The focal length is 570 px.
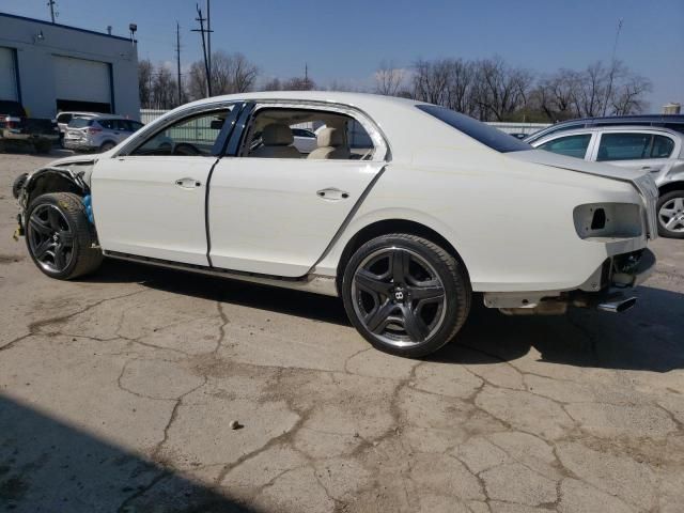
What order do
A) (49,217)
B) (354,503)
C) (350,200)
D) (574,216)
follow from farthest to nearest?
(49,217)
(350,200)
(574,216)
(354,503)

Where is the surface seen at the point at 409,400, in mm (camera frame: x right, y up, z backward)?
(368, -780, -3066)

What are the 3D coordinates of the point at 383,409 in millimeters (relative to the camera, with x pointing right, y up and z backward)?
(215, -802, -2957)

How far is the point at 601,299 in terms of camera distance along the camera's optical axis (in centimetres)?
320

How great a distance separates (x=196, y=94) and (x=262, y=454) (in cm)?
7455

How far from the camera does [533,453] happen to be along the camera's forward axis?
261 centimetres

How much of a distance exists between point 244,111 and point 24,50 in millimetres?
33013

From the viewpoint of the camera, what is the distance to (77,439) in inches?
104

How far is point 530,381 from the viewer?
335 centimetres

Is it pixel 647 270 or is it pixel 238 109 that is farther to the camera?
pixel 238 109

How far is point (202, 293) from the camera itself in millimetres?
4809

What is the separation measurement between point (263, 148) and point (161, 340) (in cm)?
158

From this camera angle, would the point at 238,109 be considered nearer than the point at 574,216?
No

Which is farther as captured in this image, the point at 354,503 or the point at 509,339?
the point at 509,339

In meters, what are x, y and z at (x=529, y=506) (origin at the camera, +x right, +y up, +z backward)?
(0.75, -0.99, -2.25)

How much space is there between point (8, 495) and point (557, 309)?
281 centimetres

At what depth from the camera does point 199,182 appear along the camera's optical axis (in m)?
4.04

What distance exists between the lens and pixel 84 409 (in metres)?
2.89

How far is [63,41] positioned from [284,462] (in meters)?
36.9

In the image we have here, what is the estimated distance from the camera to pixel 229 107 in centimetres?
418

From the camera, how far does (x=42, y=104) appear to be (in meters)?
32.0

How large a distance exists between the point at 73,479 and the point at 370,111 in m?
2.63

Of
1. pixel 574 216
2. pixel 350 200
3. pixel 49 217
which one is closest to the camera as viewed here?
pixel 574 216
